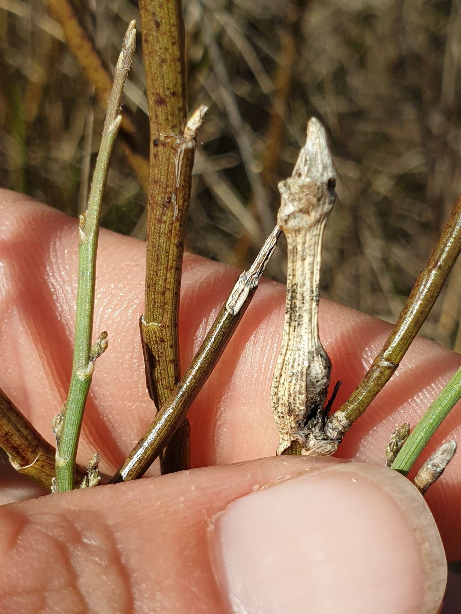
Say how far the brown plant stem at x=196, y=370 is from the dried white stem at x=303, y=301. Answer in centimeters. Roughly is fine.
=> 1 cm.
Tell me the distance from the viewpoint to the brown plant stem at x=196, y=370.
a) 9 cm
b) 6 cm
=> b
